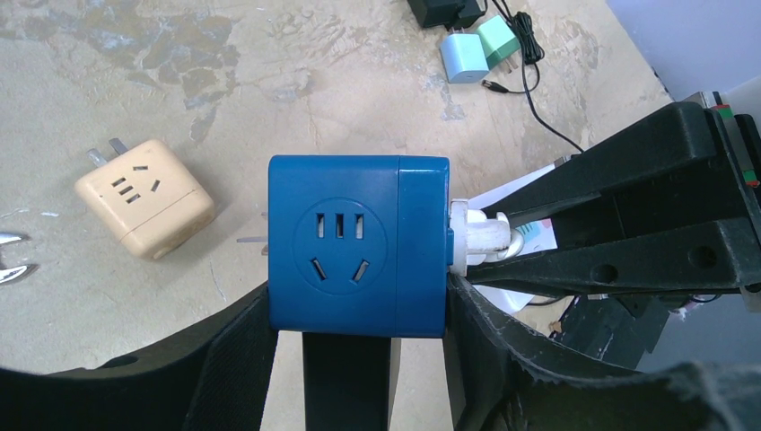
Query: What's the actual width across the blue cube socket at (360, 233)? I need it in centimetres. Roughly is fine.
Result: 6 centimetres.
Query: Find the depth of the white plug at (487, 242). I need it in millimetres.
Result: 149 millimetres.
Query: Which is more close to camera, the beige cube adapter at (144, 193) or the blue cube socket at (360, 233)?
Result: The blue cube socket.
